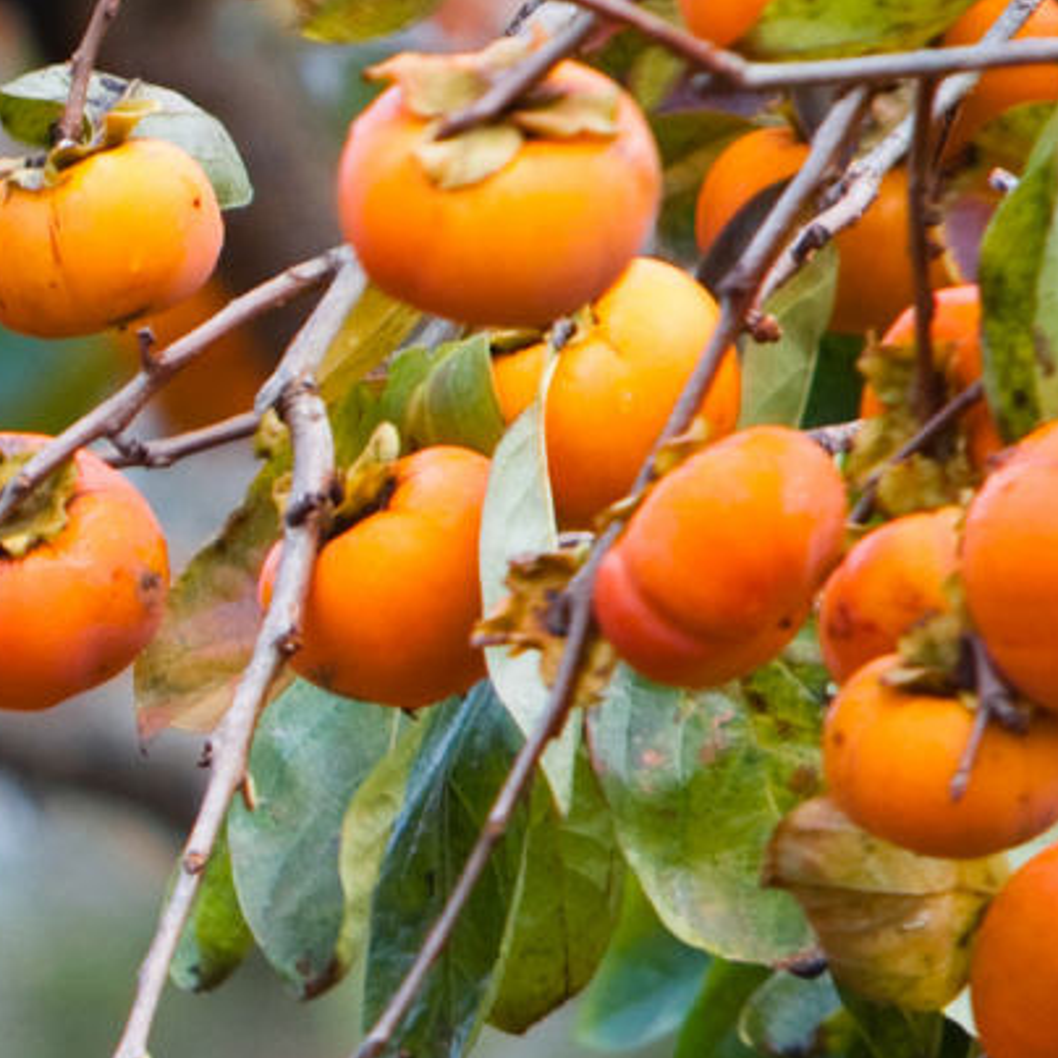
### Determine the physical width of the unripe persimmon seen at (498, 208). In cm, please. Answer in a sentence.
The true width of the unripe persimmon seen at (498, 208) is 5.6 centimeters.

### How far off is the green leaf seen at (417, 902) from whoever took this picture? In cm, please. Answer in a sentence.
The green leaf seen at (417, 902) lies at roughly 98.3 centimeters from the camera.

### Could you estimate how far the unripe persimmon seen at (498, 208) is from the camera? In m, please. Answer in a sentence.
Along the camera's viewing axis, the unripe persimmon seen at (498, 208) is 0.788 meters out.

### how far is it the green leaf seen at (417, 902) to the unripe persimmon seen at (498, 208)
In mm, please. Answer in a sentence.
As the crow flies, the green leaf seen at (417, 902) to the unripe persimmon seen at (498, 208) is 251 millimeters.

